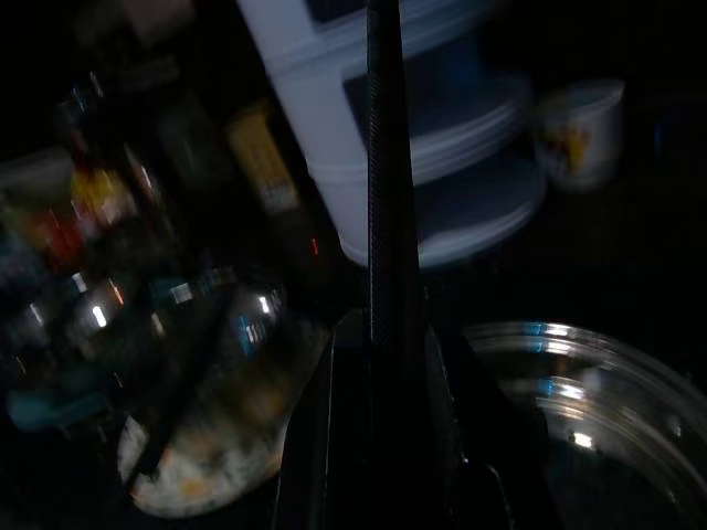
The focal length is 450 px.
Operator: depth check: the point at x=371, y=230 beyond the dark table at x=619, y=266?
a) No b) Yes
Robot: a
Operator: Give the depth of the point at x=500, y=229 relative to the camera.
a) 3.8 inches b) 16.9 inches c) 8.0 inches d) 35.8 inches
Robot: b
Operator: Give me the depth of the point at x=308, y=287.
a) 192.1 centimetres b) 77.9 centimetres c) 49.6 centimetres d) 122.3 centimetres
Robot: c
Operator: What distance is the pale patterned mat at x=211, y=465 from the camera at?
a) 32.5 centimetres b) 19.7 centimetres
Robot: a
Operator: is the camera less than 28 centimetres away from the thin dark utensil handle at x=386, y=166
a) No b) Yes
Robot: b
